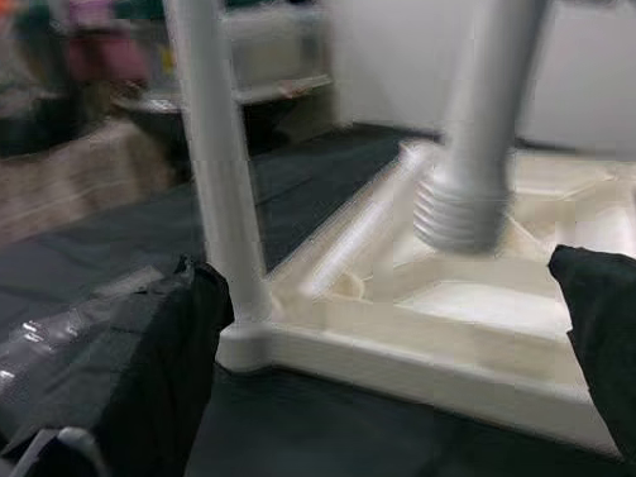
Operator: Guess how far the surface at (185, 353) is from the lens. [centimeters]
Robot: 8.4 cm.
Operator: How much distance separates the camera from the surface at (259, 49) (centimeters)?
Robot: 91.7 cm.
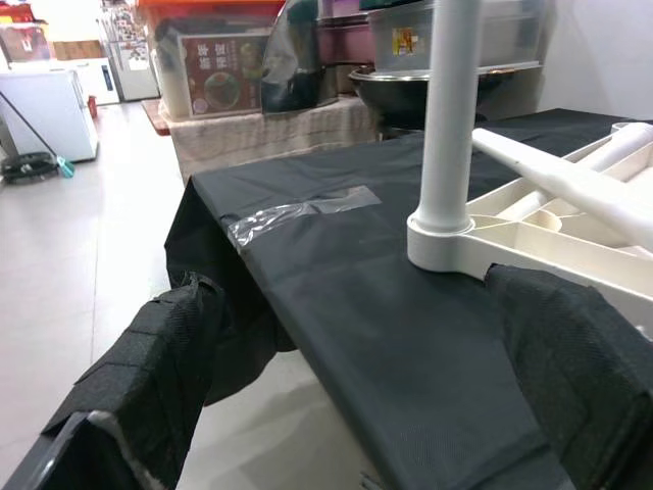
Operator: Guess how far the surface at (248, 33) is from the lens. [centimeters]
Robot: 101.4 cm.
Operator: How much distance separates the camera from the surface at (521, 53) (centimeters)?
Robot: 91.6 cm.
